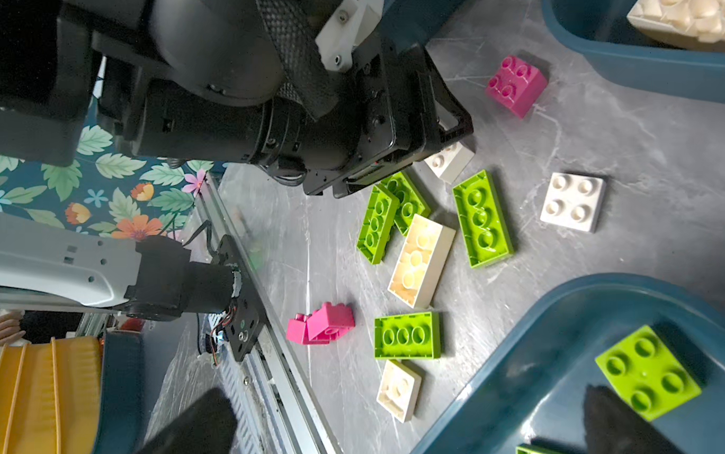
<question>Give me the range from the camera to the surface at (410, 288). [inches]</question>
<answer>11 in</answer>
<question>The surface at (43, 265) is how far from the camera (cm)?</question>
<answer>37 cm</answer>
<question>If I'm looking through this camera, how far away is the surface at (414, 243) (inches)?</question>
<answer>11 in</answer>
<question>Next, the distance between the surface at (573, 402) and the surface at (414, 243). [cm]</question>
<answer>15 cm</answer>
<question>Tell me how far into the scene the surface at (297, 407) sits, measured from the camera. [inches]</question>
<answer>15 in</answer>
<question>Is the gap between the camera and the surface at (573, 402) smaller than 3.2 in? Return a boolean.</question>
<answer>False</answer>
